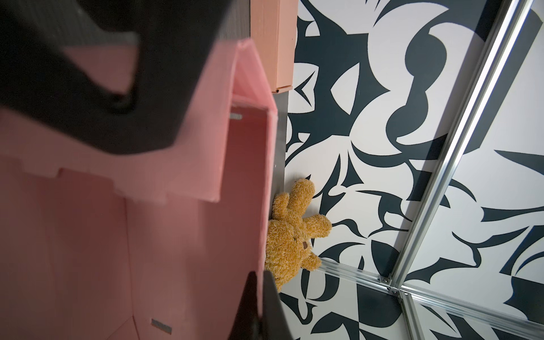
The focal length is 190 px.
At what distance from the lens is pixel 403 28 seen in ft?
1.391

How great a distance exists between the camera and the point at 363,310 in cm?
63.0

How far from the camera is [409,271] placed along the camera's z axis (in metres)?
0.655

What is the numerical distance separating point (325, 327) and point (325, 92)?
662 millimetres

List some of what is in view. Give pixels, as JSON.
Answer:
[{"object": "box", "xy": [252, 182]}]

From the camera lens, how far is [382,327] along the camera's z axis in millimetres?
590

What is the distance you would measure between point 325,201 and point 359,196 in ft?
0.343

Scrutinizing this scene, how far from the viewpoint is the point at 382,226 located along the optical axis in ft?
2.058

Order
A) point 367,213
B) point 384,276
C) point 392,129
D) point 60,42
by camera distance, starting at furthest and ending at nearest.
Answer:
point 384,276 > point 367,213 > point 392,129 > point 60,42

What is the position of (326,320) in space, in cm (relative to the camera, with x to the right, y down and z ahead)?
(21.4, 44.4, 60.8)

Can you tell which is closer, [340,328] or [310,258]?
[310,258]

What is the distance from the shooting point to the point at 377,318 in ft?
2.002

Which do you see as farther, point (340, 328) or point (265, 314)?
point (340, 328)

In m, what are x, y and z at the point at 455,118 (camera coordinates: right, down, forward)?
(0.462, -0.118, 0.449)

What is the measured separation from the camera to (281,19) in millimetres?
249

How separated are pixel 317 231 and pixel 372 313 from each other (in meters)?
0.319

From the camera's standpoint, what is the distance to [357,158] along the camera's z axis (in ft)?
1.865

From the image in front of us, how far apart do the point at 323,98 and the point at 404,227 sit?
1.512ft
